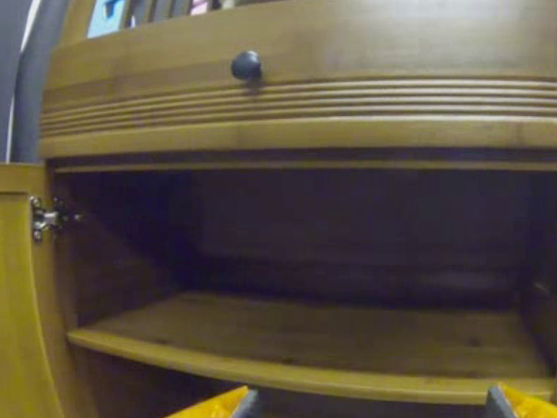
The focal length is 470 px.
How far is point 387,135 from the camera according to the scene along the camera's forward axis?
0.999 feet

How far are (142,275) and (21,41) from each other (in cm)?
96.1

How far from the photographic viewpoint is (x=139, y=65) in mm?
394

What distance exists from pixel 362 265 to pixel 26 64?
1.130 m

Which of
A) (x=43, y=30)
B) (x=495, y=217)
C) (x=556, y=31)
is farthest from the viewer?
(x=43, y=30)

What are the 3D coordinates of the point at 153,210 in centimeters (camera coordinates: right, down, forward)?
(-17.5, 0.2, 61.6)

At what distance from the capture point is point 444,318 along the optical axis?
1.650ft

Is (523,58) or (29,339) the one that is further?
(29,339)

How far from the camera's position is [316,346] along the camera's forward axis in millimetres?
438

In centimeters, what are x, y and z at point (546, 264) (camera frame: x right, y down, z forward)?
(25.3, 6.0, 37.6)

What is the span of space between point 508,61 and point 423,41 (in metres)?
0.065

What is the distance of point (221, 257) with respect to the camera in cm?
68.5

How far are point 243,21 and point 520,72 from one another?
0.750 ft

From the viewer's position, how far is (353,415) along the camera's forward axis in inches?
25.94

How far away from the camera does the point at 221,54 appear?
0.361 metres

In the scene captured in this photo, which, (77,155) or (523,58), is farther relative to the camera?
(77,155)

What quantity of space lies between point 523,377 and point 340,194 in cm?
37.5

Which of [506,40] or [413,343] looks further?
[413,343]

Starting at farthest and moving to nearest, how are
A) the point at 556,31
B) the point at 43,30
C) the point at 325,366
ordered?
1. the point at 43,30
2. the point at 325,366
3. the point at 556,31

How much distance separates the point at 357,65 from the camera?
317 millimetres

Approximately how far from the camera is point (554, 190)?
34.2 centimetres

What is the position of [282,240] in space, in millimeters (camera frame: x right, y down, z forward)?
(5, 51, 651)

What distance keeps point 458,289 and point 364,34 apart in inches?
16.06
